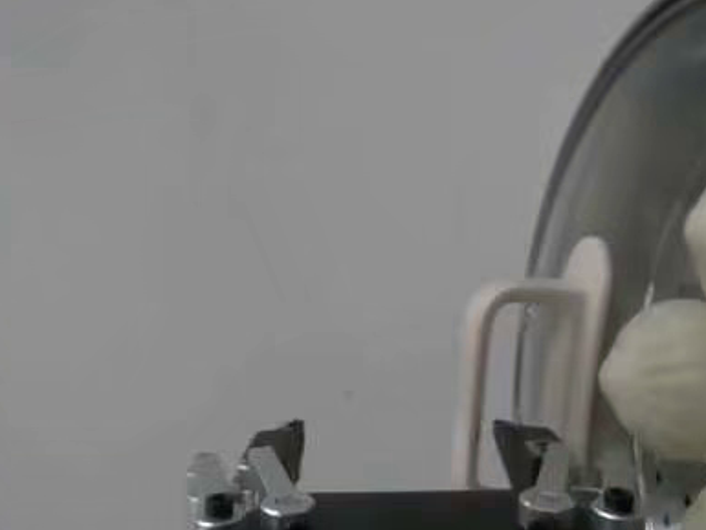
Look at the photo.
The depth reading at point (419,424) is 52 centimeters.
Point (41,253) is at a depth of 50 centimeters.
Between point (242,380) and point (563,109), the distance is 35 centimeters.
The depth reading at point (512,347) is 50 centimeters.
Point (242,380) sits 51 centimeters from the camera.
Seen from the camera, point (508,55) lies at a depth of 51 centimeters.
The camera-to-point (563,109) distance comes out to 51 centimeters.
